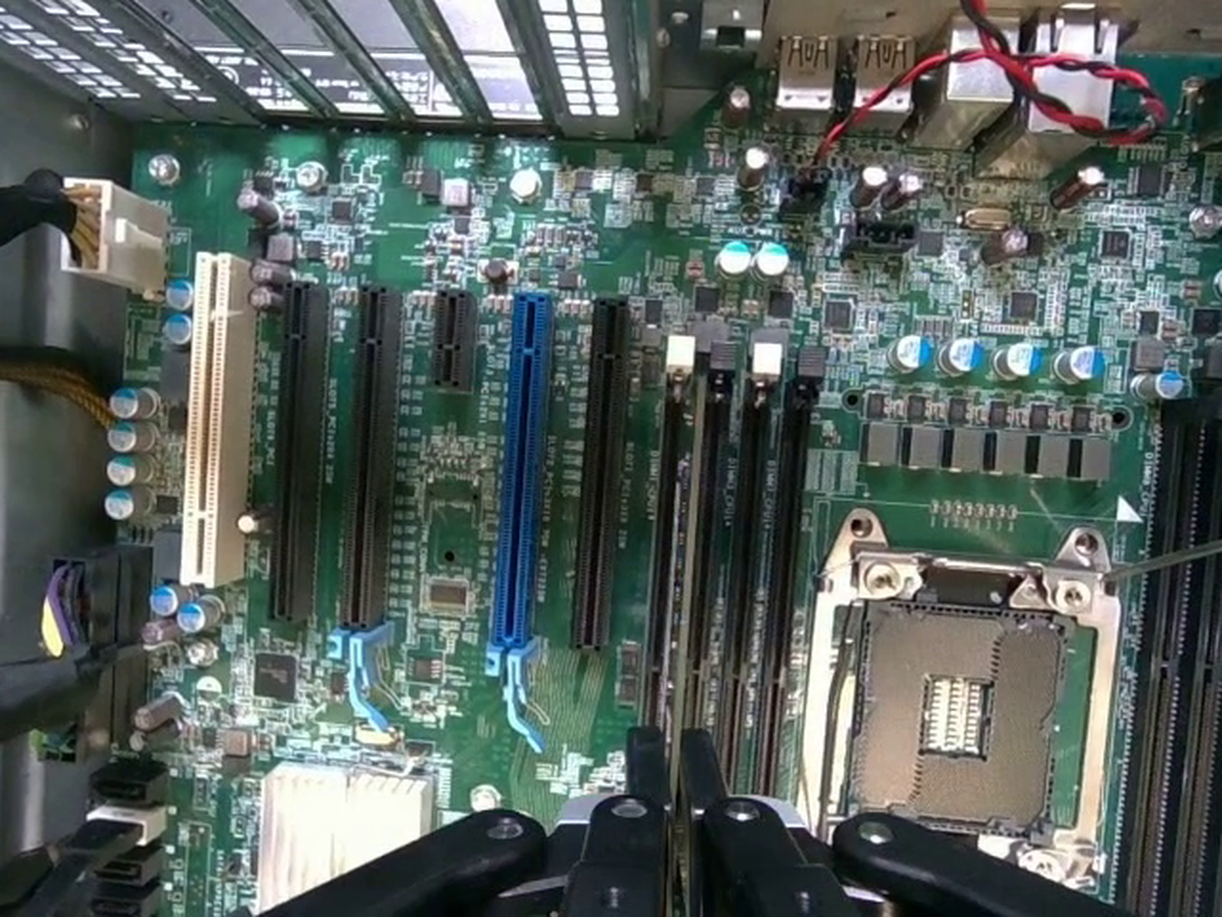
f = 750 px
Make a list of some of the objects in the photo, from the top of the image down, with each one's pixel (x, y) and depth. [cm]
cylindrical capacitor: [757, 161]; 18.2 cm
cylindrical capacitor: [1081, 184]; 17.7 cm
cylindrical capacitor: [905, 188]; 18.0 cm
cylindrical capacitor: [254, 205]; 19.3 cm
cylindrical capacitor: [1011, 243]; 17.9 cm
black PCIe slot: [304, 348]; 19.5 cm
cylindrical capacitor: [907, 354]; 18.5 cm
cylindrical capacitor: [957, 356]; 18.4 cm
cylindrical capacitor: [1014, 362]; 18.3 cm
cylindrical capacitor: [1081, 363]; 18.2 cm
black PCIe slot: [608, 386]; 19.3 cm
cylindrical capacitor: [1159, 386]; 18.0 cm
cylindrical capacitor: [126, 402]; 19.9 cm
cylindrical capacitor: [125, 438]; 20.0 cm
white PCI slot: [218, 447]; 19.2 cm
cylindrical capacitor: [126, 503]; 20.0 cm
black PCIe slot: [369, 511]; 19.6 cm
cylindrical capacitor: [203, 614]; 20.1 cm
blue PCIe slot: [510, 644]; 19.3 cm
cylindrical capacitor: [167, 707]; 20.6 cm

